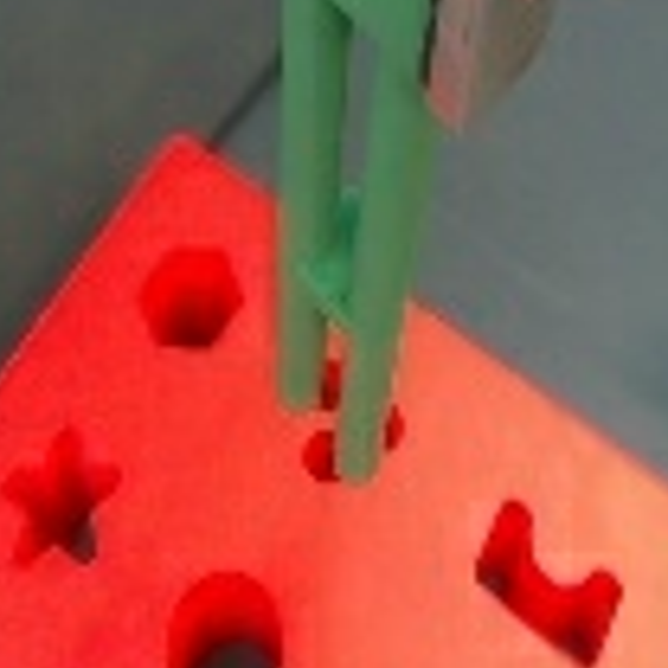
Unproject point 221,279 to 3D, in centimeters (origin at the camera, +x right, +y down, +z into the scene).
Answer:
(-4.3, -1.6, 38.1)

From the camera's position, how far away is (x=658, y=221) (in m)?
0.444

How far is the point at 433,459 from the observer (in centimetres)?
34.3

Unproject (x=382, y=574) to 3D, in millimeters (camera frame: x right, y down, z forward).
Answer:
(15, 56, 328)

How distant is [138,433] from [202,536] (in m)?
0.036

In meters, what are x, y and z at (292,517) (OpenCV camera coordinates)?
(-0.014, 0.043, 0.335)

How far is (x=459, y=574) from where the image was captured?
0.328m

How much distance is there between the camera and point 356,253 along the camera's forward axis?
7.38 inches

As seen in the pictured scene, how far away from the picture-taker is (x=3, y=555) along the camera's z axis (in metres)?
0.327

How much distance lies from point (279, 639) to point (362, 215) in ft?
0.592

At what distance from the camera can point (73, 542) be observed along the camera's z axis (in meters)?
0.379

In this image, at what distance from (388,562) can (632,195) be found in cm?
19.4

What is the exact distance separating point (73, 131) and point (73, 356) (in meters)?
0.086

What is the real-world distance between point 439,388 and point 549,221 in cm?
11.8

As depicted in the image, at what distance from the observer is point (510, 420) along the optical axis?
350 mm

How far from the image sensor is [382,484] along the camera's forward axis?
0.340 meters

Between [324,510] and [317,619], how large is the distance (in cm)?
2.7

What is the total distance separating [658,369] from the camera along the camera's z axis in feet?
1.365

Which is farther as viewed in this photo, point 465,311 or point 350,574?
point 465,311
